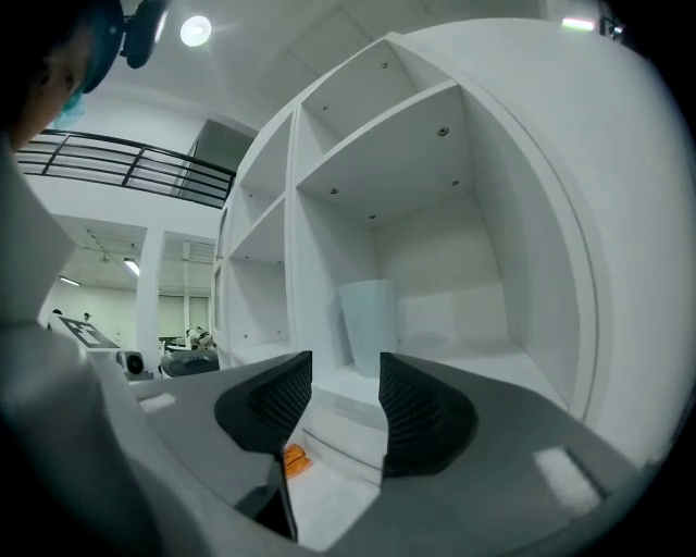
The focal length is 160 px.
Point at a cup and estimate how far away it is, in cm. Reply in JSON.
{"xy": [370, 317], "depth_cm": 19.5}
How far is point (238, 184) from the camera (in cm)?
52.9
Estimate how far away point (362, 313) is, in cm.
19.7
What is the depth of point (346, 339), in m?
0.26
